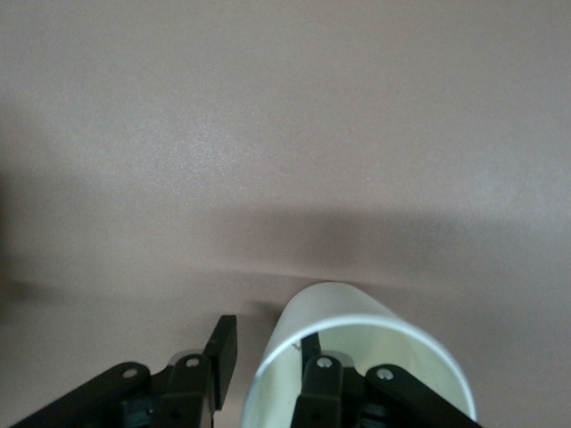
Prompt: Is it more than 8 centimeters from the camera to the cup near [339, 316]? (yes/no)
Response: Yes

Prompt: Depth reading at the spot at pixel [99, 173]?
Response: About 19.0 centimeters

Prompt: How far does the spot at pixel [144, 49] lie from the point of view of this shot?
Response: About 18.5 centimeters

